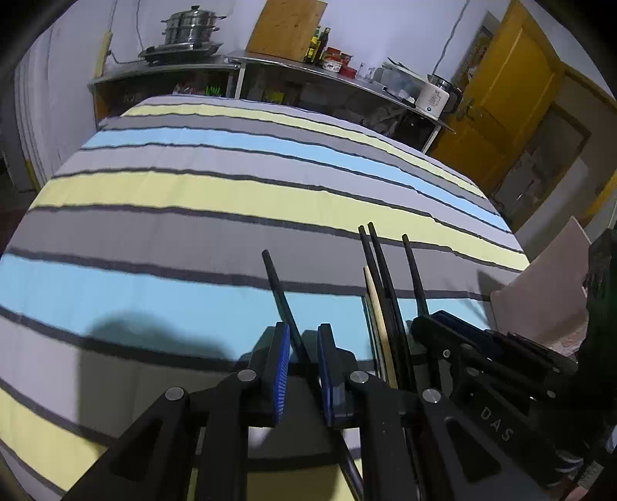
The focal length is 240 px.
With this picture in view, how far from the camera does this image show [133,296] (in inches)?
4.30

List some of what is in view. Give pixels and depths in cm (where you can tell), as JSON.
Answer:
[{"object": "striped tablecloth", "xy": [193, 200], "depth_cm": 16.1}, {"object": "wooden chopstick", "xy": [376, 305], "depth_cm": 15.3}, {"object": "yellow door", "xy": [513, 100]}]

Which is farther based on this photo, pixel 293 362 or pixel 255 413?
pixel 293 362

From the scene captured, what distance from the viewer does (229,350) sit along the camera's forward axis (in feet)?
0.371

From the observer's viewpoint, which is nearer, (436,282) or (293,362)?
(293,362)

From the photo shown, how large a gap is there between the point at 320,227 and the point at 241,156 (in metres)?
0.114

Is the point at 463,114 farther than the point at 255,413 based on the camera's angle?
Yes

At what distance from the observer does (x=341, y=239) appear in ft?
0.592

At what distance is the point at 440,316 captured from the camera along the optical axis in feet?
0.486

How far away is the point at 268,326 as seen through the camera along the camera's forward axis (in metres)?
0.127

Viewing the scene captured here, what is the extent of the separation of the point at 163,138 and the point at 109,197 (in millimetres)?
108

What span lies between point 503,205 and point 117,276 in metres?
3.997

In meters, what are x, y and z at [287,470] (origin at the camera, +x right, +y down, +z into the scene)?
(-0.009, 0.098, 0.084)

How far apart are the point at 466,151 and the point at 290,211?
1610 mm

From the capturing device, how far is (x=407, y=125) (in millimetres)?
1258

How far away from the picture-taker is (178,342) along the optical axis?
10.6 centimetres

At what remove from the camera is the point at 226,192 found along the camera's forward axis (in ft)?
0.578

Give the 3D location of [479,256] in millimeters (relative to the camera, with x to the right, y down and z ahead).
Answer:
(224, -16, 244)
